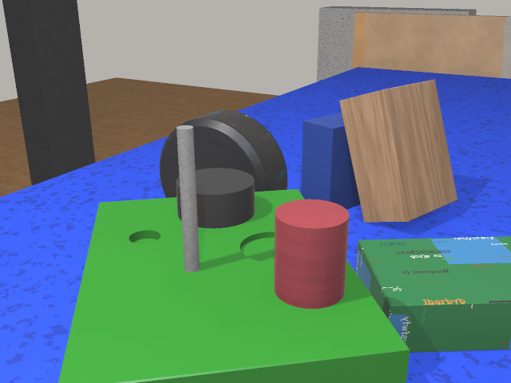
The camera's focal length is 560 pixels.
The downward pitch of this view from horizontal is 21°.
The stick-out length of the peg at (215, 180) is 1.8 cm.
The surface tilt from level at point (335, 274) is 90°.
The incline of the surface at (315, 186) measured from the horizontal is 90°.
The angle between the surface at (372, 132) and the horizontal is 90°.
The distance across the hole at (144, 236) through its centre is 1.6 cm.
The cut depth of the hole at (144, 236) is 0.5 cm.
